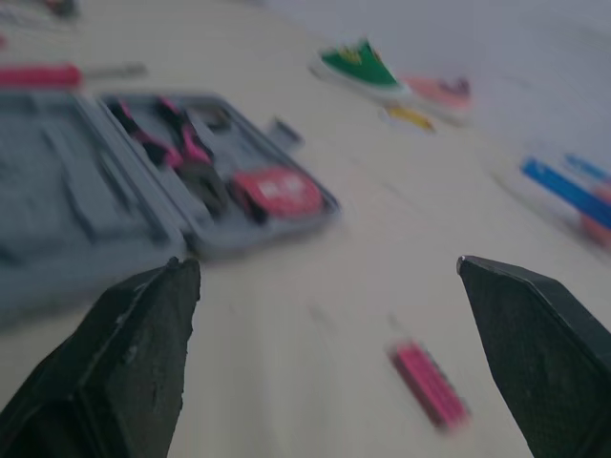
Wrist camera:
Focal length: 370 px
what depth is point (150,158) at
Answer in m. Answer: approx. 0.26 m
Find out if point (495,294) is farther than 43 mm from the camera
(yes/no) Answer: yes
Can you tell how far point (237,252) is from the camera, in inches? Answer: approx. 9 in
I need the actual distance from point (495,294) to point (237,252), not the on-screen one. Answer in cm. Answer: approx. 17 cm
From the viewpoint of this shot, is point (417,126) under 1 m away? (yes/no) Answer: yes
